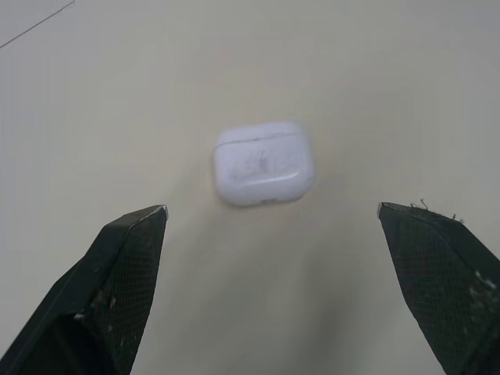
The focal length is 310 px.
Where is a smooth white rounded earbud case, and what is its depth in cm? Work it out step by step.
Pixel: (262, 160)
Opposite edges: (215, 169), (311, 157)
Apparent size = √((311 − 215)² + (169 − 157)²) = 97 px
Real size ≈ 4.7 cm
Distance from the camera = focal length × real size / apparent size = 310 × 4.7 / 97 = 15.0 cm
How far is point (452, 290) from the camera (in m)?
0.065
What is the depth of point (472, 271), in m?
0.060
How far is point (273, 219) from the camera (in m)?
0.148
